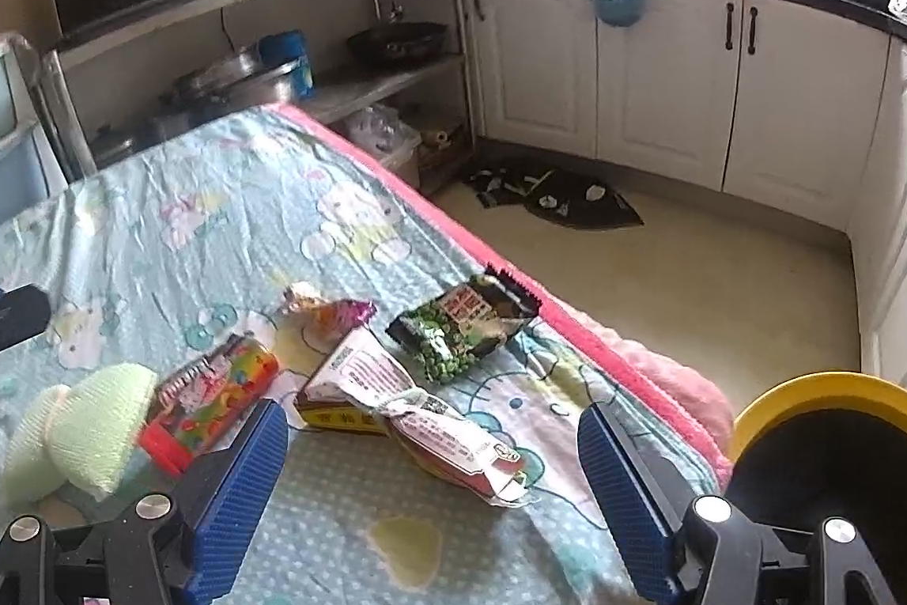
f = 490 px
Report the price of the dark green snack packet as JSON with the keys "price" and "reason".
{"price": null, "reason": "The photo can't show what the packet cost."}
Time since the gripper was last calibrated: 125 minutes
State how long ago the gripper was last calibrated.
125 minutes ago
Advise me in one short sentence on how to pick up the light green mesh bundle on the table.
Grip it gently around its pinched middle, since it looks soft and could deform.
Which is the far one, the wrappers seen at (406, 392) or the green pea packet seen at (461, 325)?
The green pea packet
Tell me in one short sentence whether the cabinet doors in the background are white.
Yes, the cabinet doors are white.
